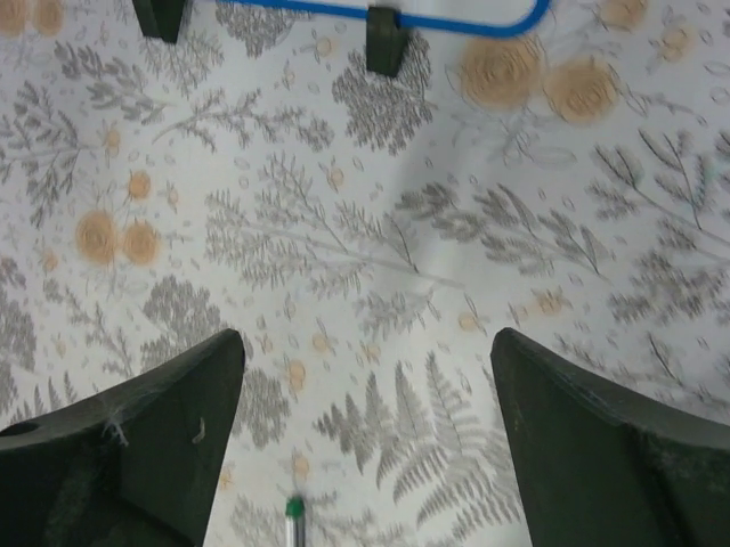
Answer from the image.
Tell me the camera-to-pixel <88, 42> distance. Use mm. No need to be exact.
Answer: 337 mm
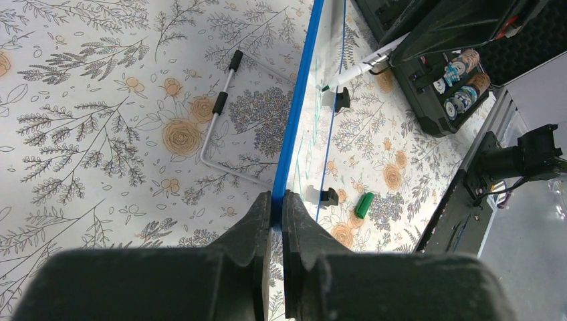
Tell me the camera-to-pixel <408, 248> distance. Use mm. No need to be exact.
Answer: 447 mm
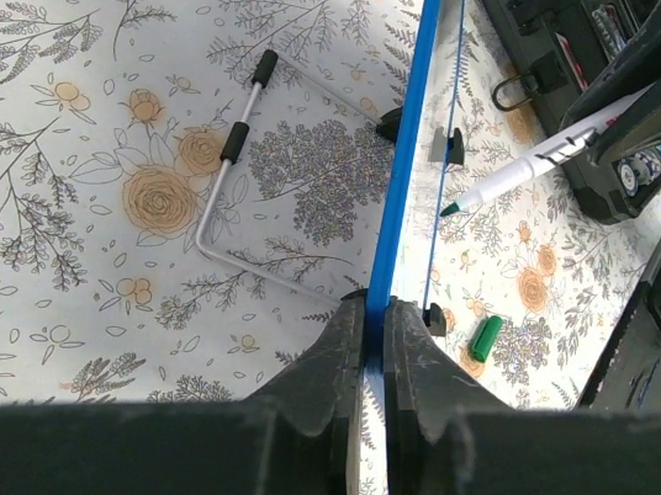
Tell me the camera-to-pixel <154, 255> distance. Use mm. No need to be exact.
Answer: 296 mm
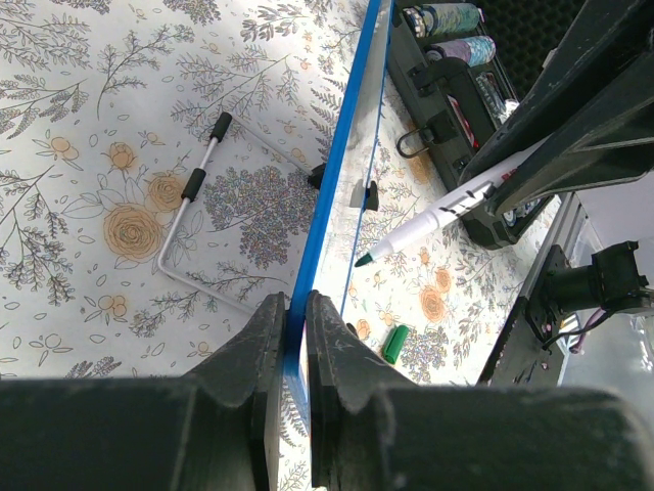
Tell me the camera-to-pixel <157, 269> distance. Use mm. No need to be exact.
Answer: 298 mm
